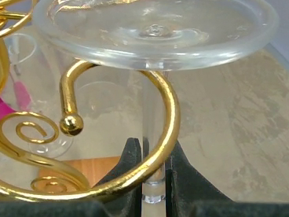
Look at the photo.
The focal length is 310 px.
Please determine whether the surface at column 103, row 166 is closer to the camera than the surface at column 98, row 194. (yes/no) Answer: no
Estimate the distance from the camera to the surface at column 26, row 121. I need it in mm. Just the number. Answer: 218
Hey, which is nearer the camera, the surface at column 68, row 190 or the surface at column 259, row 169? Answer: surface at column 68, row 190
What's the distance from my viewpoint to the surface at column 92, row 16? I need it in mm. Just the number. Answer: 100
distance from camera to the surface at column 275, row 86? I need it in mm. Just the number. Answer: 554
